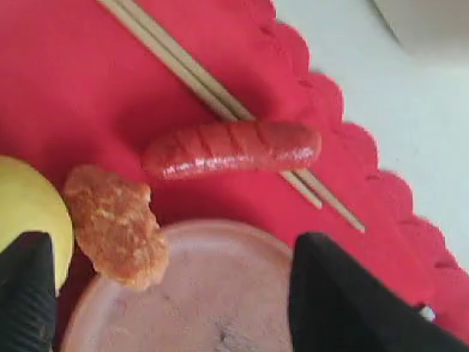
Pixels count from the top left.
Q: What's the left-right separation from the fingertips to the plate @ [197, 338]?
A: About 0.015 m right.
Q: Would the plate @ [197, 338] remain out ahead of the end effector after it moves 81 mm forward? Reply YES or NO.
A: YES
